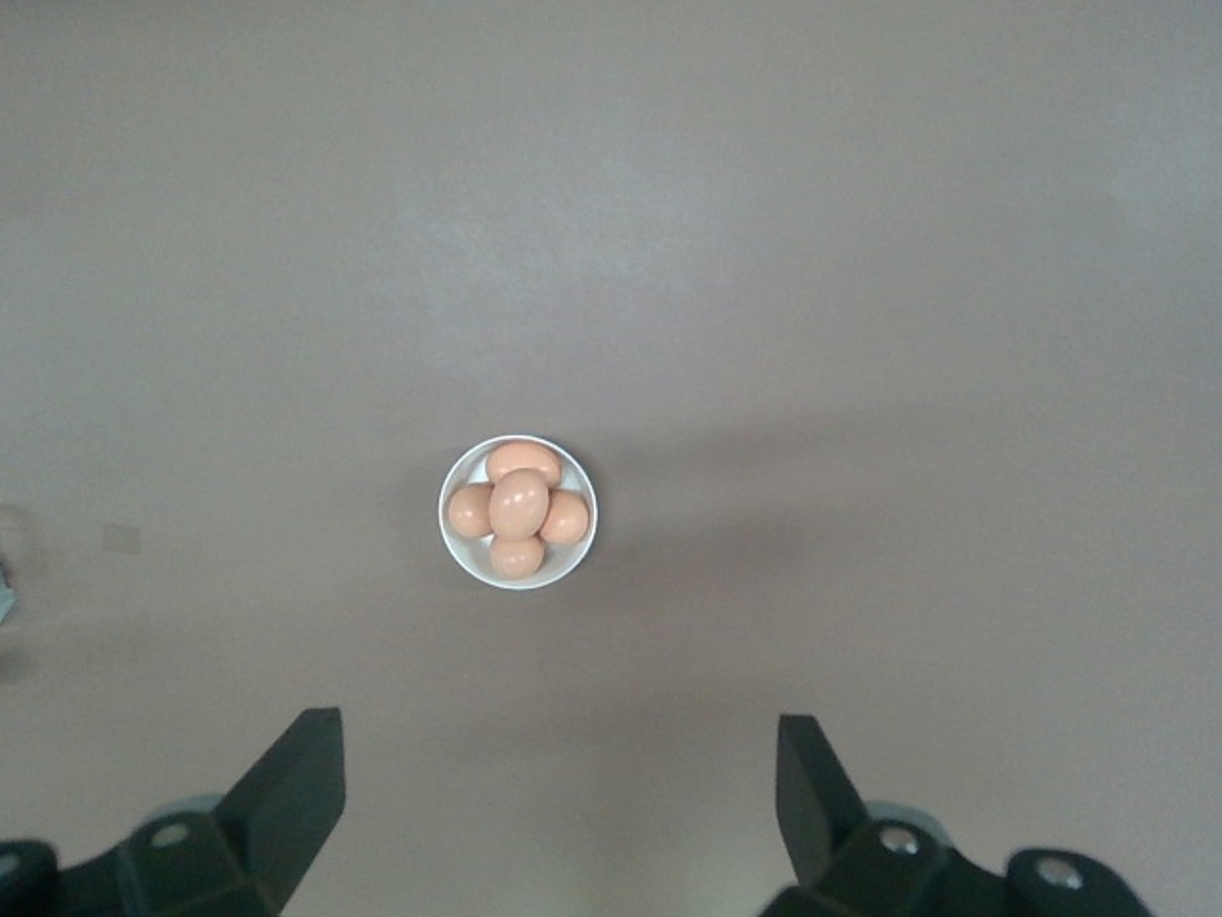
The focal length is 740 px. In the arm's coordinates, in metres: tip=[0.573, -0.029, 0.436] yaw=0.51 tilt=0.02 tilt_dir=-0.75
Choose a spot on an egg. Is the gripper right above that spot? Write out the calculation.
Egg: pixel (520, 505)
Spot straight below the gripper: (593, 460)
Offset right in the image ≈ -0.053 m
Offset up in the image ≈ -0.024 m
Image right, in the arm's axes = (cos(yaw), sin(yaw)) = (cos(0.51), sin(0.51)) = (0.873, 0.488)
Image up, in the arm's axes = (-sin(yaw), cos(yaw)) = (-0.488, 0.873)
Move = offset right × image right + offset up × image up = -0.053 × (0.873, 0.488) + (-0.024) × (-0.488, 0.873) = (-0.035, -0.047) m
Target = tip + move = (0.573, -0.029) + (-0.035, -0.047) = (0.538, -0.076) m
Distance to move = √((-0.035)² + (-0.047)²) = 0.059 m
Lined up (within 0.02 m)? 0.059 ≥ 0.02, so no
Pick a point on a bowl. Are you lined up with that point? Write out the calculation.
Bowl: pixel (562, 558)
Spot straight below the gripper: (593, 460)
Offset right in the image ≈ -0.025 m
Offset up in the image ≈ -0.071 m
Image right, in the arm's axes = (cos(yaw), sin(yaw)) = (cos(0.51), sin(0.51)) = (0.873, 0.488)
Image up, in the arm's axes = (-sin(yaw), cos(yaw)) = (-0.488, 0.873)
Move = offset right × image right + offset up × image up = -0.025 × (0.873, 0.488) + (-0.071) × (-0.488, 0.873) = (0.013, -0.074) m
Target = tip + move = (0.573, -0.029) + (0.013, -0.074) = (0.586, -0.103) m
Distance to move = √(0.013² + (-0.074)²) = 0.075 m
Lined up (within 0.02 m)? 0.075 ≥ 0.02, so no
